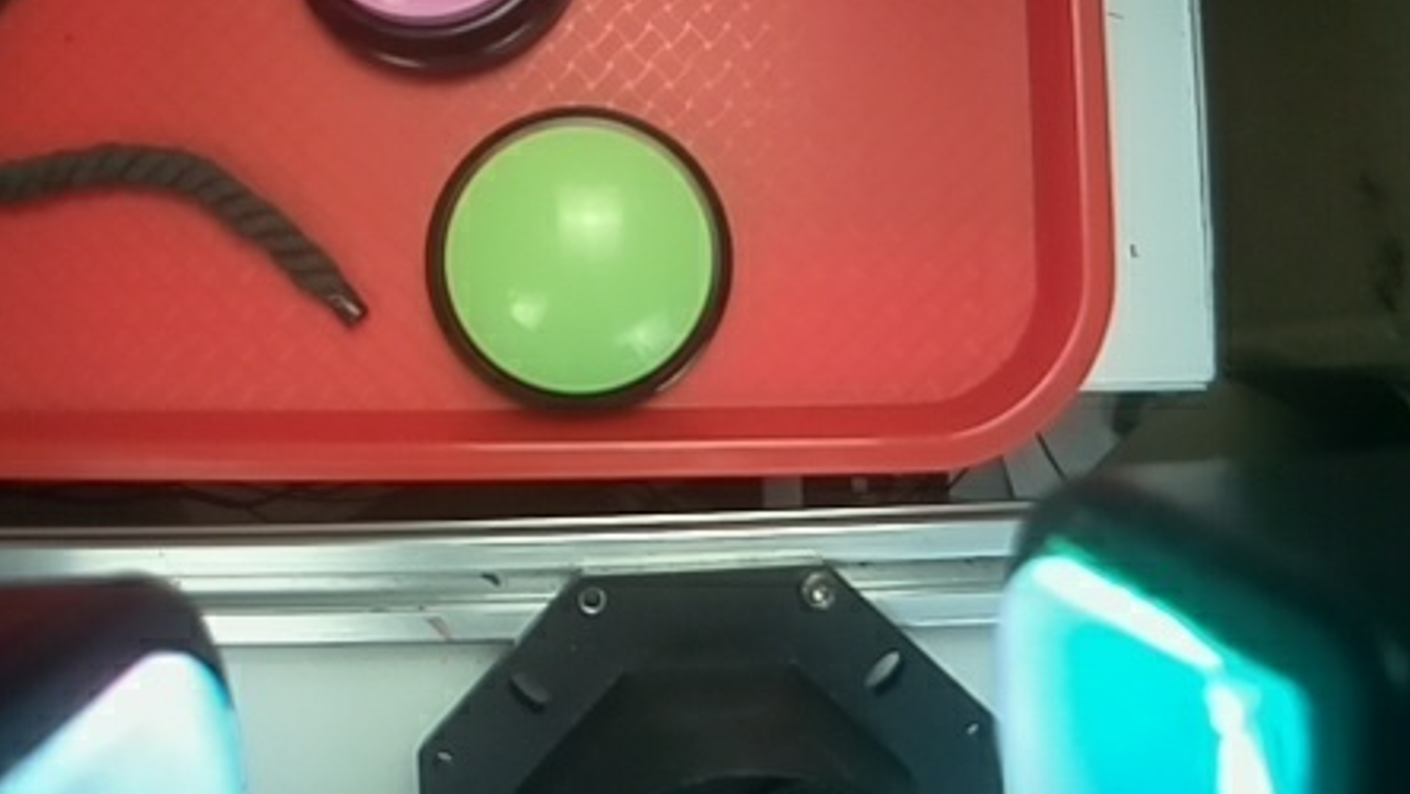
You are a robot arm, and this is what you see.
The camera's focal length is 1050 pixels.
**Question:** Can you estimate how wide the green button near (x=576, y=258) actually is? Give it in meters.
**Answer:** 0.078 m

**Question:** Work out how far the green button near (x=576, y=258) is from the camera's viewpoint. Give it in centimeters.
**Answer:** 27.1 cm

